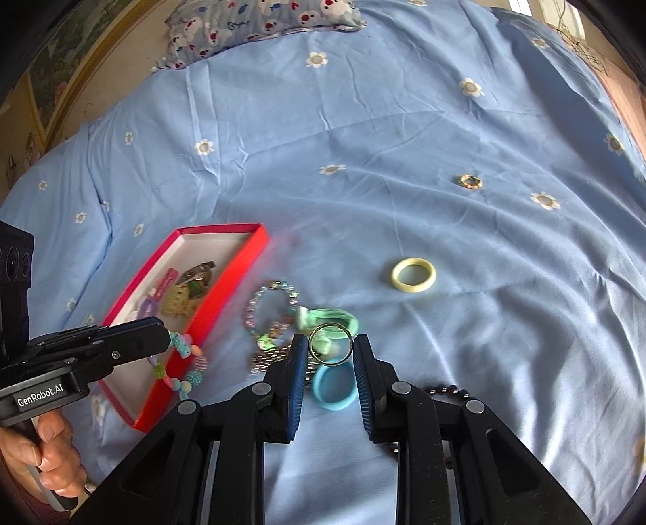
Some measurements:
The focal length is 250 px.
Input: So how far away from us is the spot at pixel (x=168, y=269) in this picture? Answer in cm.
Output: 34.9 cm.
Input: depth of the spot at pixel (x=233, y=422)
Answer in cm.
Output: 6.1 cm.
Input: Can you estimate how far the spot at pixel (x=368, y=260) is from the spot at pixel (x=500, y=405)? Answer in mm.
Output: 171 mm.
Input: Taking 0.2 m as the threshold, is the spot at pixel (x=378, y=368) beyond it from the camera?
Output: No.
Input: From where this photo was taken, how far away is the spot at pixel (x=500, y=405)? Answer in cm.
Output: 11.0 cm.
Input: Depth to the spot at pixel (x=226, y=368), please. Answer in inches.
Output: 7.7 in.
